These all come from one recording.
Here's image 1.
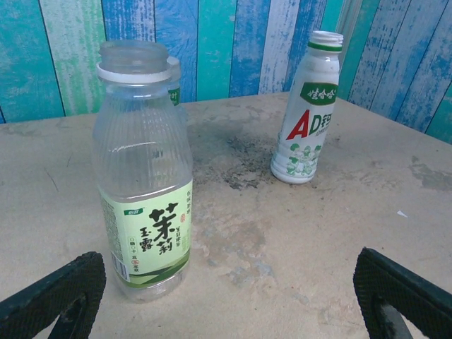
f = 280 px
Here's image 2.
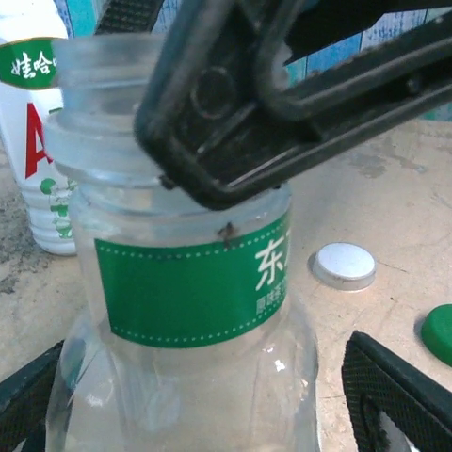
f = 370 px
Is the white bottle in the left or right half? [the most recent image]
left

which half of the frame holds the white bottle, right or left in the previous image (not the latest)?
right

